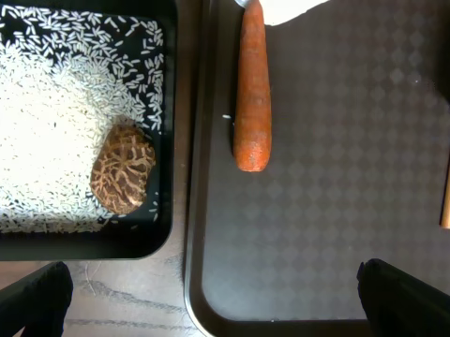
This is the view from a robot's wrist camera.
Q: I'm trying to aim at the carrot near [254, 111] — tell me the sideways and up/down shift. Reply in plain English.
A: 29 millimetres right and 11 millimetres up to line up with the carrot.
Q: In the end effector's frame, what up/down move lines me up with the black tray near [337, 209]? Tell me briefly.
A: Move the gripper 75 millimetres down.
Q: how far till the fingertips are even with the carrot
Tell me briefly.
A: Around 149 millimetres forward.
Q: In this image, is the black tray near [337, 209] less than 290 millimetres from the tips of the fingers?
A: Yes.
